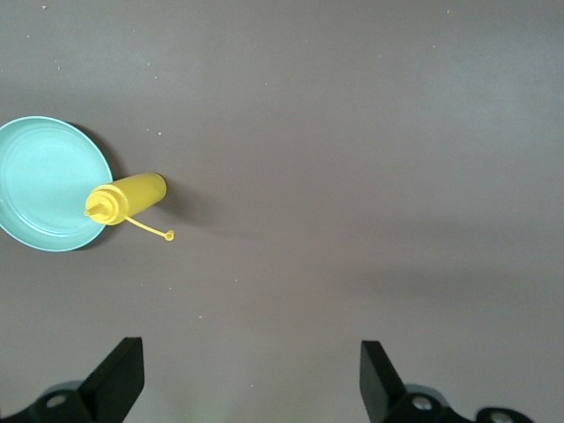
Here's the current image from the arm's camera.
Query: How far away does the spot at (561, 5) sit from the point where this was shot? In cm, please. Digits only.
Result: 49
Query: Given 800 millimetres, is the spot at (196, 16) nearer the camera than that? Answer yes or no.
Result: Yes
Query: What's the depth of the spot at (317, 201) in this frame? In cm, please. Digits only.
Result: 55
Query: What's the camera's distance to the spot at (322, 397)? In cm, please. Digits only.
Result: 63
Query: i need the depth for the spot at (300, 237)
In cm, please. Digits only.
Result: 56
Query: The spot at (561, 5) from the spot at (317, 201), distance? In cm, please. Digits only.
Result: 41
